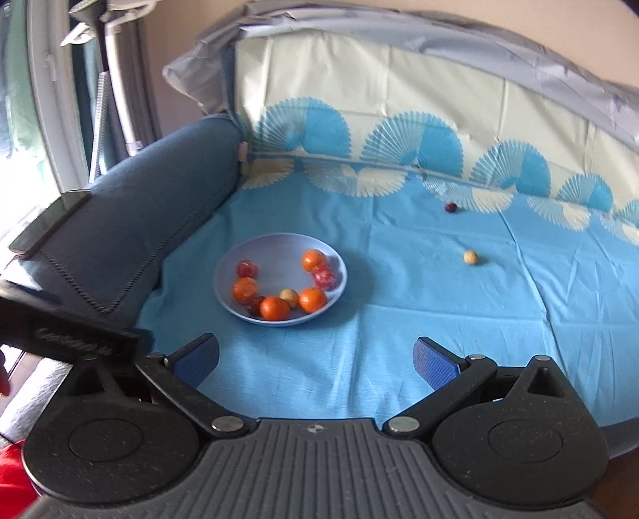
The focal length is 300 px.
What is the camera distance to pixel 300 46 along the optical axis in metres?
0.61

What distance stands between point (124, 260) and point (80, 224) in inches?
3.50

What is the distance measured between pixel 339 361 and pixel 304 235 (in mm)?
238

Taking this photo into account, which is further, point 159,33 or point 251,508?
point 159,33

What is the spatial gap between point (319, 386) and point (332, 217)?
0.37 meters

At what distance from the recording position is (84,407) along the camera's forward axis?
50 mm

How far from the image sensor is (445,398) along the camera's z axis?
6.7 cm

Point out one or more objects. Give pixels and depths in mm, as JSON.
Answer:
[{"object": "pale yellow round fruit", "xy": [470, 257], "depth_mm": 476}, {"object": "small dark red fruit", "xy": [450, 208], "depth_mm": 610}]

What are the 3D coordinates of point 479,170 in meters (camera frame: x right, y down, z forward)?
(0.434, -0.261, 0.685)

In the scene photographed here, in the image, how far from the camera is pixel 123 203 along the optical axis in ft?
1.29

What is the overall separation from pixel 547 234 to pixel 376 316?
1.678 ft

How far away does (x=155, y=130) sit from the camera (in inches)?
38.13

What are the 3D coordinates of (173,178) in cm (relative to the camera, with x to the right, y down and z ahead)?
(-27.3, -17.0, 50.4)

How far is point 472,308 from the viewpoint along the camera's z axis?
1.343ft

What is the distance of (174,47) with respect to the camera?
2.520ft

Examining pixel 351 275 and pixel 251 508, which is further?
pixel 351 275

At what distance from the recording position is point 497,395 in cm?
7.7
